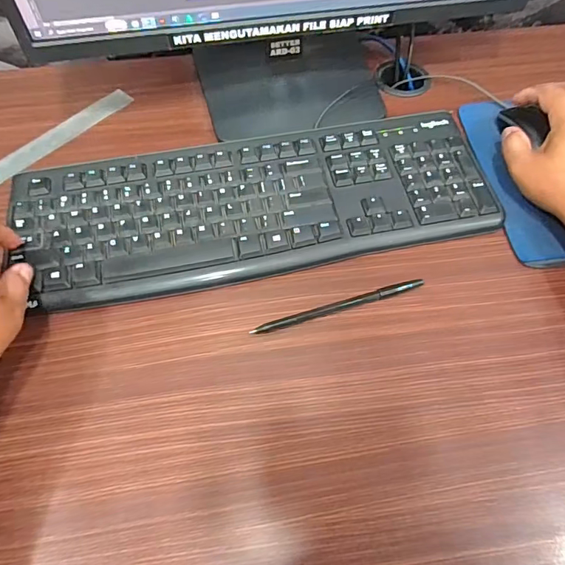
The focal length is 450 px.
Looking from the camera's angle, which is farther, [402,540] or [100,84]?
[100,84]

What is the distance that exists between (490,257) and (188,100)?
0.362m

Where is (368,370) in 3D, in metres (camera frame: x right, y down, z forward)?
(0.067, 0.069, 0.349)

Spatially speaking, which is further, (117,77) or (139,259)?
(117,77)

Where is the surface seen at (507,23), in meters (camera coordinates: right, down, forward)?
(0.303, -0.349, 0.605)

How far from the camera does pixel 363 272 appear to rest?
385 mm

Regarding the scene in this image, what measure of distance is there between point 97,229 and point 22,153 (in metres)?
0.163

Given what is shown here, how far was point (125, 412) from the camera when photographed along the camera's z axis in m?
0.337

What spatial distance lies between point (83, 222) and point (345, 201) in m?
0.234

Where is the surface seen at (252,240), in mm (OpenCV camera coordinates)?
(-26, -36, 389)

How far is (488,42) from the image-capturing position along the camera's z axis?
589mm

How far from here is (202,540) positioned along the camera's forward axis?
29.3 centimetres

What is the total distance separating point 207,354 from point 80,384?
0.326ft

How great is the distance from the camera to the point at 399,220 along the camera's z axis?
401mm

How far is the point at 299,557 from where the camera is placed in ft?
0.945

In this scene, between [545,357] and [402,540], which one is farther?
[545,357]

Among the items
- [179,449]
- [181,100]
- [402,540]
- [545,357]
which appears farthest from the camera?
[181,100]

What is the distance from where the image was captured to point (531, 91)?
42.7cm

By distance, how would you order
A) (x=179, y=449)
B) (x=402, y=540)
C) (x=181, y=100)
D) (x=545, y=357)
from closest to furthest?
(x=402, y=540) → (x=179, y=449) → (x=545, y=357) → (x=181, y=100)

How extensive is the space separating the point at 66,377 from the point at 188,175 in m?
0.205

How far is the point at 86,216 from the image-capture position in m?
0.400

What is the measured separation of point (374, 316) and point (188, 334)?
154 millimetres

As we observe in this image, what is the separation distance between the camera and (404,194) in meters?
0.414
